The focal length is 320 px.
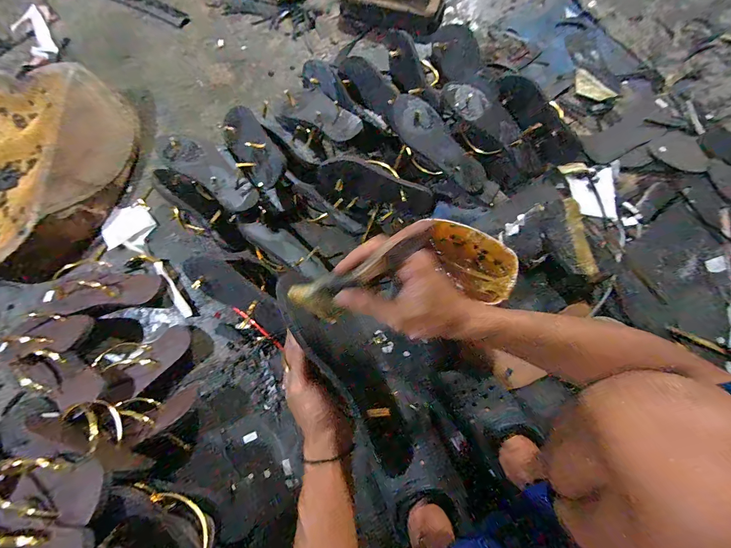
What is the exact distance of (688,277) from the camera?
59.4 centimetres

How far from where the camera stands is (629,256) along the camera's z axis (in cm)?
60.7

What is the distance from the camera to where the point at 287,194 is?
2.073 feet

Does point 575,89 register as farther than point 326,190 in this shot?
Yes

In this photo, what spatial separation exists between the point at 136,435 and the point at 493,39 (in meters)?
1.07

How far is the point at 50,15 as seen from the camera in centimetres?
81.8

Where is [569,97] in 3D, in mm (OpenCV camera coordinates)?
(457, -396, 708)

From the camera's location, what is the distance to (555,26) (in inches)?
30.03

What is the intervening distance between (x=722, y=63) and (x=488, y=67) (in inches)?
22.13

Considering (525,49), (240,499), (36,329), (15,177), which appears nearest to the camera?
(240,499)

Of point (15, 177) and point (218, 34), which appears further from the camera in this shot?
point (218, 34)

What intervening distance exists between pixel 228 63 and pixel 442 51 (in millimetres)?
521

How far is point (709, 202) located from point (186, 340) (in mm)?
1059

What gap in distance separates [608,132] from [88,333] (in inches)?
44.82

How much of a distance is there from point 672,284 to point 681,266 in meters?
0.05

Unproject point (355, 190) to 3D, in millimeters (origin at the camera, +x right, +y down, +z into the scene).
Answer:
(-21, -171, 647)

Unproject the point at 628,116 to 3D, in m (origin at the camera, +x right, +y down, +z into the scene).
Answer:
(0.584, -0.349, 0.701)

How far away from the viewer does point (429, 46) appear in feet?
2.42

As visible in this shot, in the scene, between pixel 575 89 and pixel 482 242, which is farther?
pixel 575 89

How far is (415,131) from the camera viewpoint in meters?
0.63

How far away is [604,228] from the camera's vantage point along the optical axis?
0.63 metres

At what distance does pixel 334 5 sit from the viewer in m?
0.81

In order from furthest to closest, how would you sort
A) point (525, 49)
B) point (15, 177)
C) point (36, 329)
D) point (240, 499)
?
point (525, 49), point (15, 177), point (36, 329), point (240, 499)
